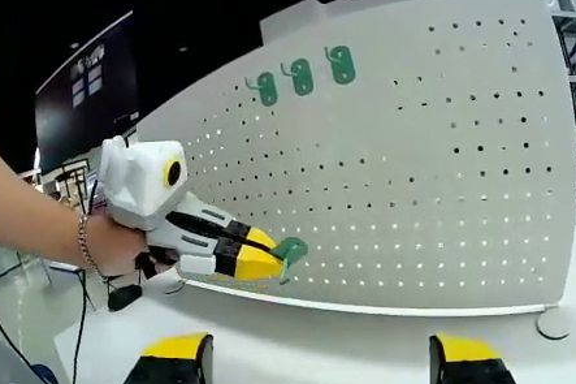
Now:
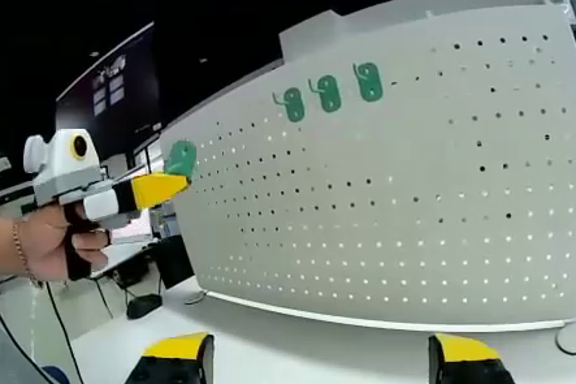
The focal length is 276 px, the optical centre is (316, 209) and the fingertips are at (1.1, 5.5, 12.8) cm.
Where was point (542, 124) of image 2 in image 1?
[519, 107]
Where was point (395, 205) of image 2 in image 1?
[372, 187]
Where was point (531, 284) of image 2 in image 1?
[509, 268]
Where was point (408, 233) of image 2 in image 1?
[384, 216]
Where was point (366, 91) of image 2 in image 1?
[338, 74]
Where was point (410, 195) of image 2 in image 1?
[386, 178]
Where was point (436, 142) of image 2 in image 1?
[411, 125]
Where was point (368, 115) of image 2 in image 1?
[342, 98]
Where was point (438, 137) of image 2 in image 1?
[414, 120]
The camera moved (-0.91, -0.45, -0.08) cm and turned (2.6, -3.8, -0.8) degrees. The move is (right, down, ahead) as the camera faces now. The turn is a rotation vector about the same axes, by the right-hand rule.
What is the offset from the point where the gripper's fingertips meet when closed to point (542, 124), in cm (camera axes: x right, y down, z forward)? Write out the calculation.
Same point in image 1: (519, 107)
Lens distortion: too large to triangulate
Depth: about 19.5 cm
Right of the camera: about 22.5 cm
Down from the camera: about -8.4 cm
Offset = (right, down, depth) - fingertips = (22.5, -8.4, 19.5) - (1.1, 5.5, 12.8) = (21.4, -13.9, 6.7) cm
If I closed now, would that point be between the fingertips? no
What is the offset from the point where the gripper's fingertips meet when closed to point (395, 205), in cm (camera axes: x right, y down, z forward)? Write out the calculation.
Same point in image 1: (372, 187)
Lens distortion: small
With the camera's turn undone = (372, 187) rotated by (-2.6, 3.8, 0.8) degrees = (391, 200)
Parallax in y = 200 - 205 = -5 px, too small to triangulate
Depth: about 30.3 cm
Right of the camera: about 9.0 cm
Down from the camera: about -0.5 cm
Offset = (right, down, depth) - fingertips = (9.0, -0.5, 30.3) - (1.1, 5.5, 12.8) = (7.9, -6.0, 17.5) cm
If I closed now, would that point be between the fingertips? no
